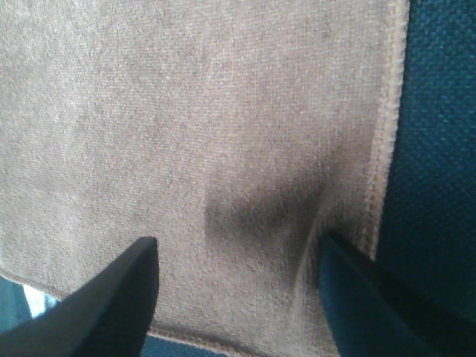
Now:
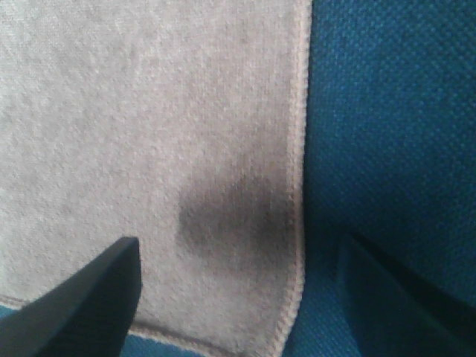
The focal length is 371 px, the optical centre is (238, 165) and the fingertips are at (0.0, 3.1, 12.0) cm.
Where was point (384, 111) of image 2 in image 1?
out of view
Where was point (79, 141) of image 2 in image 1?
[150, 149]
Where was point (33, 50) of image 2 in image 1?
[103, 59]
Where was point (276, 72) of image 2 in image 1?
[363, 67]
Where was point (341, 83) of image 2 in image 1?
[448, 78]
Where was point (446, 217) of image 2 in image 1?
out of view
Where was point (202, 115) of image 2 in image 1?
[276, 120]
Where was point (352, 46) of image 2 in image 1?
[464, 33]
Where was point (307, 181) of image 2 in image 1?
[393, 191]
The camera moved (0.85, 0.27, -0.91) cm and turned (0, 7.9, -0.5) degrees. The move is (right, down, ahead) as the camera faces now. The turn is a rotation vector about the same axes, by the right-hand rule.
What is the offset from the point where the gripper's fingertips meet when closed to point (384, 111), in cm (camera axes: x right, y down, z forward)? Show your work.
Match in image 1: out of view, so can't triangulate
Estimated depth ~ 11.1 cm
Right of the camera = (x - centre x) * depth / focal length = (384 - 238) * 11.1 / 371 = 4.4 cm
Down from the camera = (y - centre y) * depth / focal length = (111 - 165) * 11.1 / 371 = -1.6 cm
Offset = (right, down, depth) - fingertips = (4.4, -1.6, 11.1) - (0.0, 3.1, 12.0) = (4.4, -4.7, -0.9) cm
Between the fingers? no
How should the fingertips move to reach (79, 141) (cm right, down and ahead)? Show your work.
Match in image 1: (150, 149)
Lens distortion: small, but the shift is too small to rely on once the turn is undone
Estimated depth ~ 14.7 cm
Right of the camera = (x - centre x) * depth / focal length = (79 - 238) * 14.7 / 371 = -6.3 cm
Down from the camera = (y - centre y) * depth / focal length = (141 - 165) * 14.7 / 371 = -1.0 cm
Offset = (right, down, depth) - fingertips = (-6.3, -1.0, 14.7) - (0.0, 3.1, 12.0) = (-6.3, -4.1, 2.7) cm
Between the fingers? no
